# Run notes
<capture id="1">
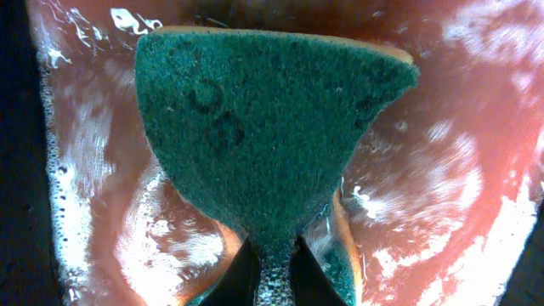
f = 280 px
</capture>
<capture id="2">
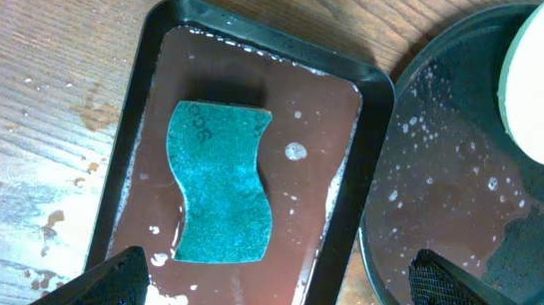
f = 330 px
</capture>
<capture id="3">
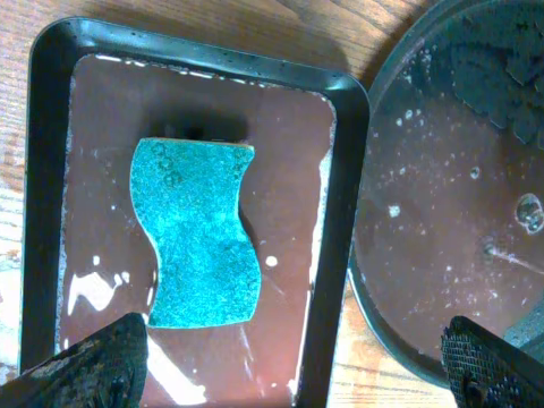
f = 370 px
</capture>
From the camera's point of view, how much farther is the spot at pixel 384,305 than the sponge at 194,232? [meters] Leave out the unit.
0.073
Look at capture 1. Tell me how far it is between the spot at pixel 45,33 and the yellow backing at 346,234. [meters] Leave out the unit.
0.115
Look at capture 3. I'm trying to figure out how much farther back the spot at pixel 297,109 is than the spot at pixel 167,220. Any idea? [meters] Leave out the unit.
0.038
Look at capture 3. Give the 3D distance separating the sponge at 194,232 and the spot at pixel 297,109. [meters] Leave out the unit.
0.110
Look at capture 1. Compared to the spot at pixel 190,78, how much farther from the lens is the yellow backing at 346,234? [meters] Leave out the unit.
0.036
